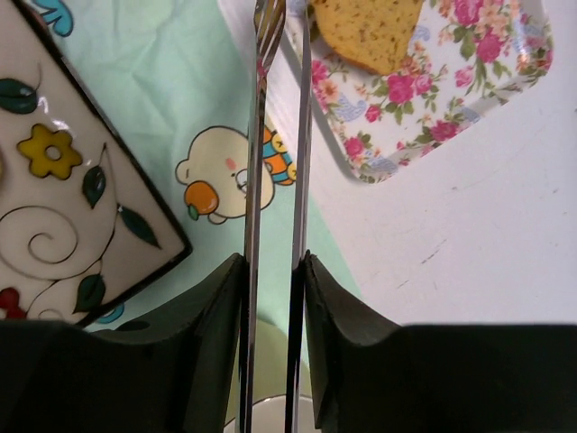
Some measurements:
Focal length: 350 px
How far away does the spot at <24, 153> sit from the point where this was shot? I'd estimate 210 millimeters.
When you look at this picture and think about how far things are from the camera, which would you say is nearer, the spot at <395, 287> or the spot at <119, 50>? The spot at <119, 50> is nearer the lens.
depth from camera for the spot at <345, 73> About 265 millimeters.
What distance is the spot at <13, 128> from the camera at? Depth: 206 millimeters.
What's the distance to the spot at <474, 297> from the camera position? Its depth is about 368 millimeters.
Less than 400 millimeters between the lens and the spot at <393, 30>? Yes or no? yes
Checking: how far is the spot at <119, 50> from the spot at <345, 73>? Around 156 millimeters.
